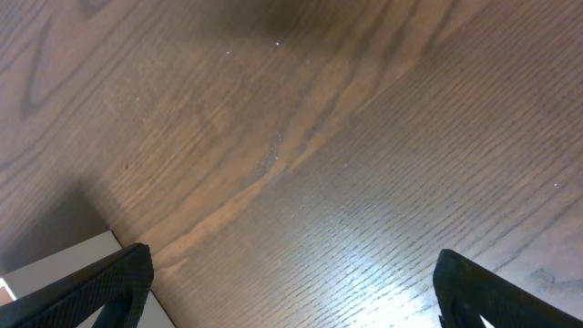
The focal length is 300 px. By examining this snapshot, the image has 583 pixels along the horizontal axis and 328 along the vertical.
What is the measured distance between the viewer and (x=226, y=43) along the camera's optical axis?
0.864 feet

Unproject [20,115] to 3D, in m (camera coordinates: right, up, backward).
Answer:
(-0.302, 0.053, -0.329)

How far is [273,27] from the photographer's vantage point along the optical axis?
0.252 meters

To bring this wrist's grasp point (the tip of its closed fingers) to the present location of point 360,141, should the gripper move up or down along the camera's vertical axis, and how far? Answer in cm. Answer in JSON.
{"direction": "up", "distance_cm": 5.2}

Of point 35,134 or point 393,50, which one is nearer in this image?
point 393,50

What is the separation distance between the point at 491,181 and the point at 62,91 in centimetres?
41.6

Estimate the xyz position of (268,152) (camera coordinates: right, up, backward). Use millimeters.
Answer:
(-18, 9, -265)

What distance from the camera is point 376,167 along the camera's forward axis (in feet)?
0.802

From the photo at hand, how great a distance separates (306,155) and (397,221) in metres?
0.094

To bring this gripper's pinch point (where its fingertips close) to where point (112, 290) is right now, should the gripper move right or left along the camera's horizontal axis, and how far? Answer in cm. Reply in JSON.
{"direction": "left", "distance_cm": 4.6}

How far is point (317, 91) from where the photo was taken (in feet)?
0.817

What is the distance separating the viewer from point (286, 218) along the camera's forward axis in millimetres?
268

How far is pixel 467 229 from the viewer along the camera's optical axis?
233mm

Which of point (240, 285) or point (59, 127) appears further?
point (59, 127)

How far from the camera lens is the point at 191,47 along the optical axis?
0.891 ft

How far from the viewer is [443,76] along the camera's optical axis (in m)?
0.225

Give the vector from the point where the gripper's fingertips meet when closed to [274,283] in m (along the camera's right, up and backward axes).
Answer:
(-0.013, -0.079, -0.183)

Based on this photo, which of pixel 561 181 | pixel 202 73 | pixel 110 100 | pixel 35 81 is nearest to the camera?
pixel 561 181

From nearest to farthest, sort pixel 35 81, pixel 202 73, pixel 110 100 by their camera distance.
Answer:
1. pixel 202 73
2. pixel 110 100
3. pixel 35 81

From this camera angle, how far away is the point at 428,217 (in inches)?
9.42

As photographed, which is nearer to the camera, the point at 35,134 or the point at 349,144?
the point at 349,144

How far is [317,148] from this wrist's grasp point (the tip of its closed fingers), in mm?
168

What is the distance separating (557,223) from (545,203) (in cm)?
1.7

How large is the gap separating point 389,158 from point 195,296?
23.4 cm

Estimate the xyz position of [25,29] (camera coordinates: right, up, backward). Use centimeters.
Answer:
(-28.3, 14.3, -31.4)

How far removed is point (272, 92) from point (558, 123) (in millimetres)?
217

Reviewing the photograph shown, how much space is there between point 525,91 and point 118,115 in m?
0.355
